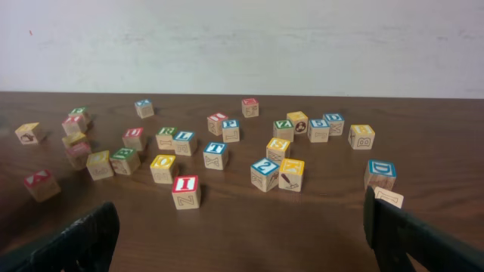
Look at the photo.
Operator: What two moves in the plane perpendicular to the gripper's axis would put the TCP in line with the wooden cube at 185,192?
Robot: 6.6 cm left / 11.5 cm down
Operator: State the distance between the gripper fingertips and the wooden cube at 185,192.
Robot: ~21.5 cm
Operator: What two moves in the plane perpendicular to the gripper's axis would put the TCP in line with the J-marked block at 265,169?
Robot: 3.2 cm right / 10.4 cm down
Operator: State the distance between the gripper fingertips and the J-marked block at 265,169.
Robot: ~23.1 cm
